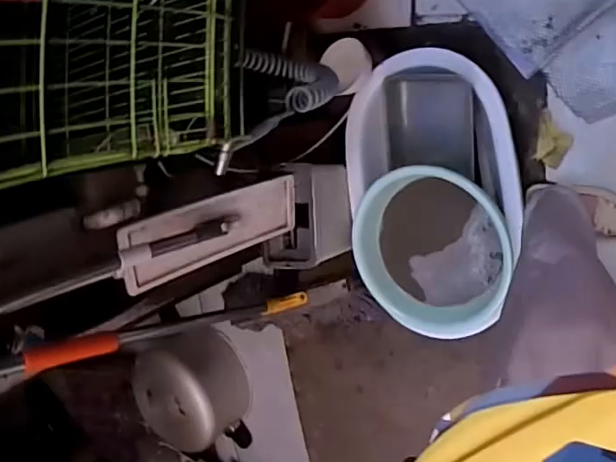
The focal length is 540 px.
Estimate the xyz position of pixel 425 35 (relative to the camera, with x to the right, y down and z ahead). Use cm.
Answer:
(23.9, -44.4, 116.2)

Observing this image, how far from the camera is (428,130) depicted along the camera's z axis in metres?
1.121

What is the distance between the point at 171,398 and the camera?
4.504 ft

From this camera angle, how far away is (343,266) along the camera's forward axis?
1239 mm

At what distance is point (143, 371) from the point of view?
1.443 metres

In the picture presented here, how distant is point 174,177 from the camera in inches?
39.30

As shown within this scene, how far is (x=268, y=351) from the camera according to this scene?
1440 mm

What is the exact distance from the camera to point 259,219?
40.73 inches

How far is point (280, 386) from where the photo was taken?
1.446 metres

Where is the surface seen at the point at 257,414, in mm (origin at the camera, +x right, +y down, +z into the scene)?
(-172, 514, 1517)

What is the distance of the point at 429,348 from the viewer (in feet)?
4.318

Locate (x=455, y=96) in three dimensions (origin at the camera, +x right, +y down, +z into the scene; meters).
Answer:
(0.283, -0.273, 1.045)
